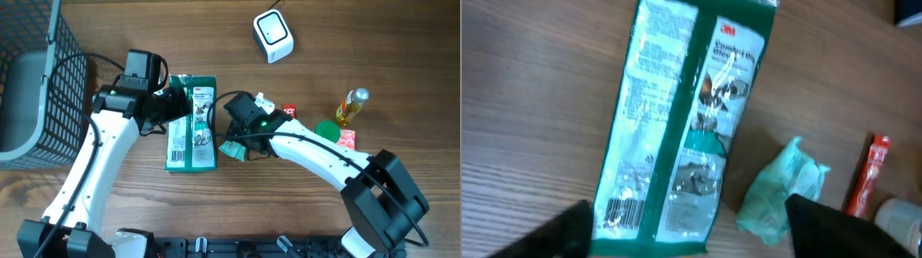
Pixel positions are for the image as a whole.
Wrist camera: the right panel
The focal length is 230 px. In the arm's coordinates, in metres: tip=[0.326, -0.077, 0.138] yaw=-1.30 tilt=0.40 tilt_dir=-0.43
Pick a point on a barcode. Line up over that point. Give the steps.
Barcode: pixel (624, 211)
Going straight down, the gripper lands at: (654, 142)
Offset right in the image ≈ -0.031 m
Offset up in the image ≈ -0.067 m
Image right, in the arm's axes = (cos(yaw), sin(yaw)) = (cos(-1.30), sin(-1.30)) = (0.267, -0.964)
Image up, in the arm's axes = (-sin(yaw), cos(yaw)) = (0.964, 0.267)
Move = offset right × image right + offset up × image up = -0.031 × (0.267, -0.964) + (-0.067) × (0.964, 0.267) = (-0.073, 0.012) m
Goal = tip + move = (0.326, -0.077) + (-0.073, 0.012) = (0.253, -0.065) m
Distance to move = √((-0.073)² + 0.012²) = 0.074 m
Lined up to begin with (within 0.02 m)? 0.074 ≥ 0.02, so no
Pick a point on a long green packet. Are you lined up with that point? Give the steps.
Long green packet: pixel (679, 122)
Going straight down, the gripper lands at: (654, 142)
Offset right in the image ≈ 0.024 m
Offset up in the image ≈ 0.019 m
Image right, in the arm's axes = (cos(yaw), sin(yaw)) = (cos(-1.30), sin(-1.30)) = (0.267, -0.964)
Image up, in the arm's axes = (-sin(yaw), cos(yaw)) = (0.964, 0.267)
Move = offset right × image right + offset up × image up = 0.024 × (0.267, -0.964) + 0.019 × (0.964, 0.267) = (0.025, -0.018) m
Goal = tip + move = (0.326, -0.077) + (0.025, -0.018) = (0.351, -0.095) m
Distance to move = √(0.025² + (-0.018)²) = 0.031 m
Lined up (within 0.02 m)? 0.031 ≥ 0.02, so no
